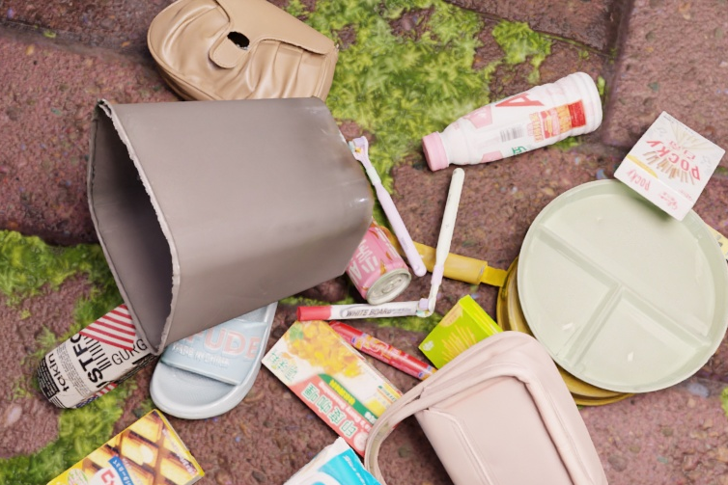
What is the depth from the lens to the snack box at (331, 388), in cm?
95.1
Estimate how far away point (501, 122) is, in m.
0.960
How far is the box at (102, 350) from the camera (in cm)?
94.4
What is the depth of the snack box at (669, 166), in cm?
95.6
